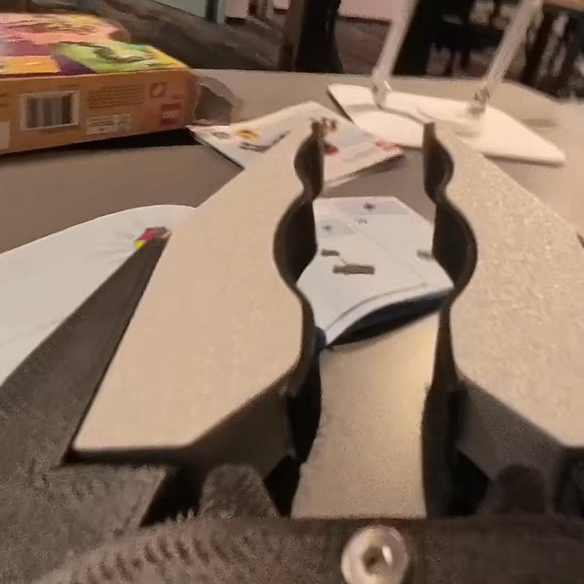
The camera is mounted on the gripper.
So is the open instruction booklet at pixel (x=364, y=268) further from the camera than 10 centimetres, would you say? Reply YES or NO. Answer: YES
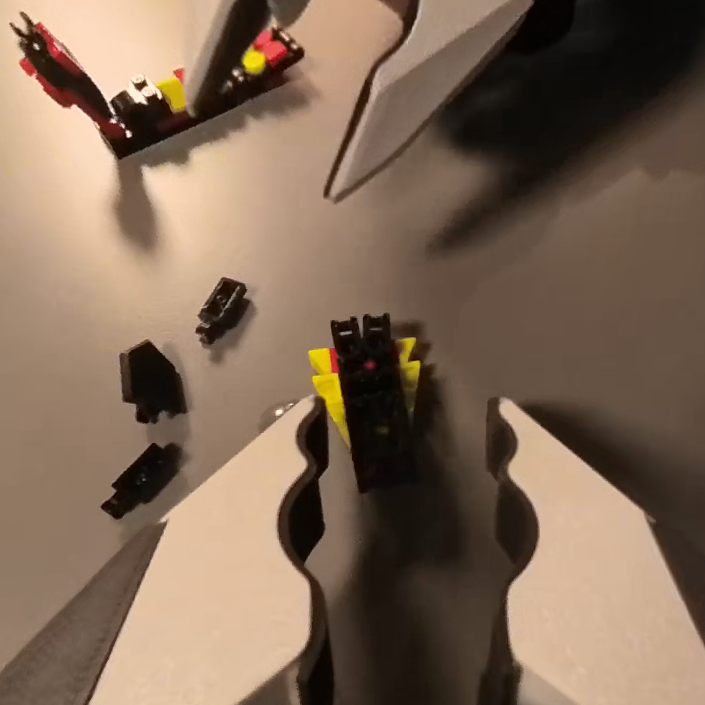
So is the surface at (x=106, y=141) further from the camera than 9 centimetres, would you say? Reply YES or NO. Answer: YES
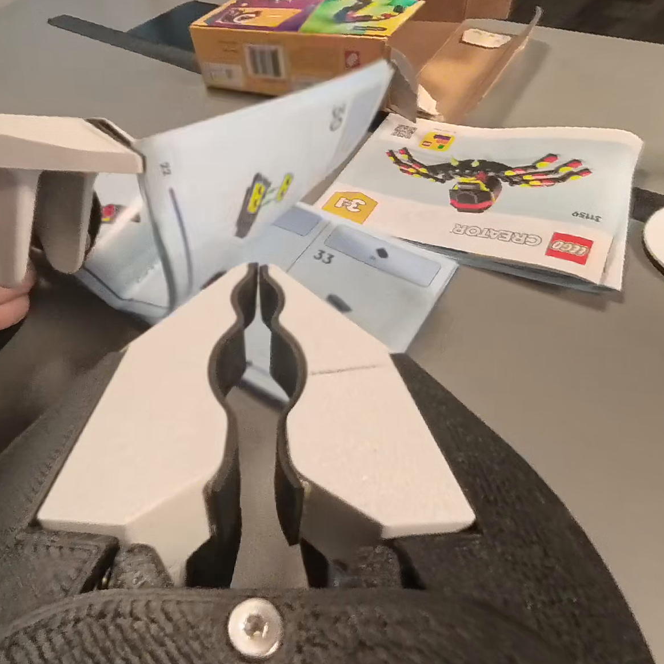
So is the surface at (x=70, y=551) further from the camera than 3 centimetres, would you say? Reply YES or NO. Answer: YES
